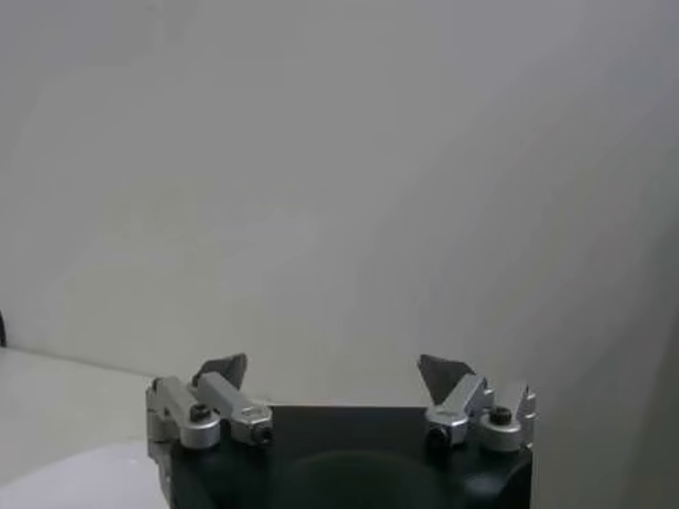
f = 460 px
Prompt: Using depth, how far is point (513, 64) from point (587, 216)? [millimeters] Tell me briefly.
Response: 209 mm

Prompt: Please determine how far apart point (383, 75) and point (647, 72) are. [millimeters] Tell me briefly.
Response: Looks like 319 mm.

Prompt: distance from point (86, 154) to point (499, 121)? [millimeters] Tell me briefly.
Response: ~532 mm

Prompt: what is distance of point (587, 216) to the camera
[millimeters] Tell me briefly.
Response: Approximately 591 mm.

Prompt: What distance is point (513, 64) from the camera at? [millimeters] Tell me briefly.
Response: About 574 mm from the camera.

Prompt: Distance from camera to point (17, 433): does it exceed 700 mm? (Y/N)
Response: N

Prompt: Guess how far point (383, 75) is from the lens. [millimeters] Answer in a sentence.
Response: It's roughly 575 mm from the lens.

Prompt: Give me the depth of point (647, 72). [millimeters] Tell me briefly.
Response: Estimated at 576 mm.

